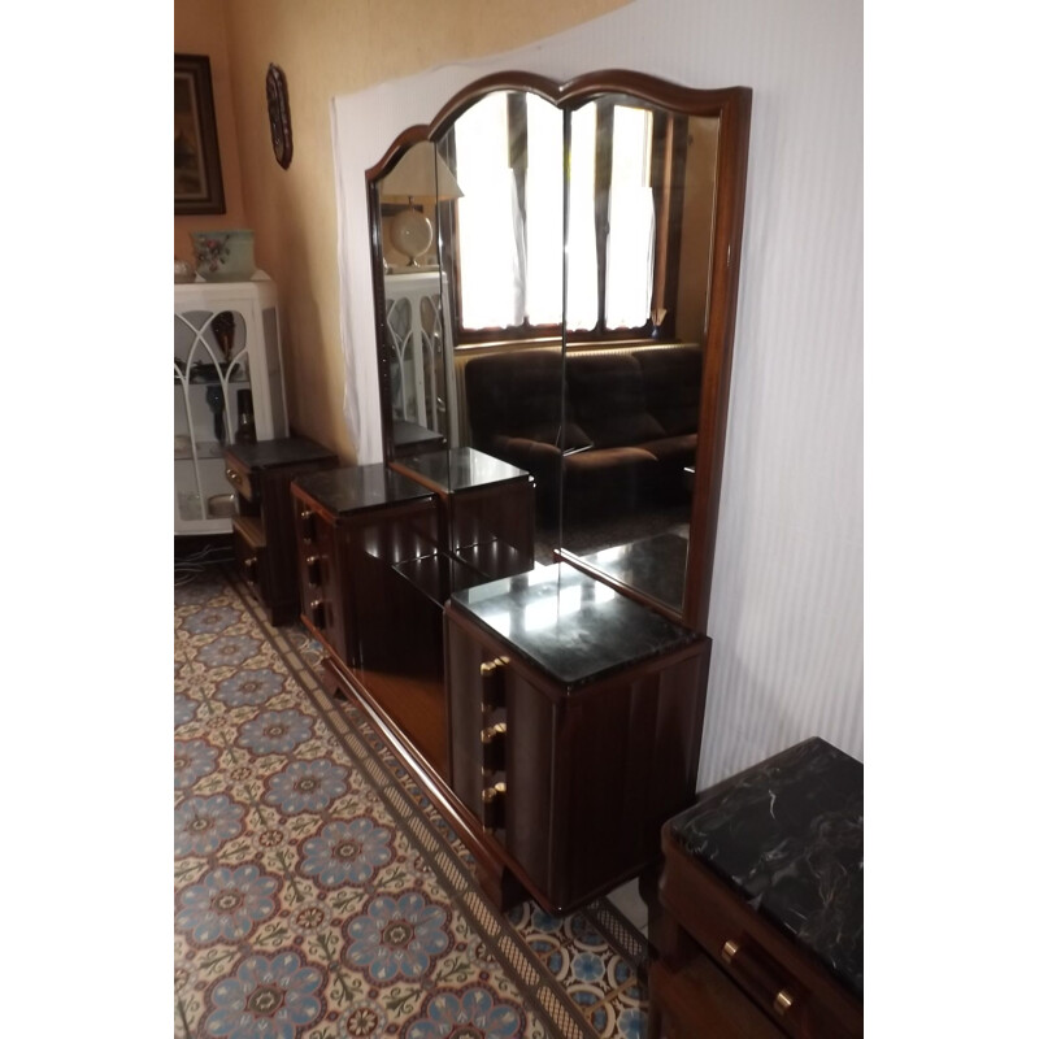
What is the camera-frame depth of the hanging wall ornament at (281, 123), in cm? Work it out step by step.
Edges: (274, 63), (284, 170)
True size across the view ≈ 37.0 cm
Size in the image = √((284 − 274)² + (170 − 63)²) = 107 px
Focal length ≈ 760 px
Depth = focal length × true size ÷ size in the image = 760 × 37.0 ÷ 107 = 262.8 cm
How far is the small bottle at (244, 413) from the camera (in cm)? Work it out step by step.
Edges: (241, 388), (246, 445)
True size across the view ≈ 22.5 cm
Size in the image = √((246 − 241)² + (445 − 388)²) = 57 px
Depth = focal length × true size ÷ size in the image = 760 × 22.5 ÷ 57 = 300.0 cm
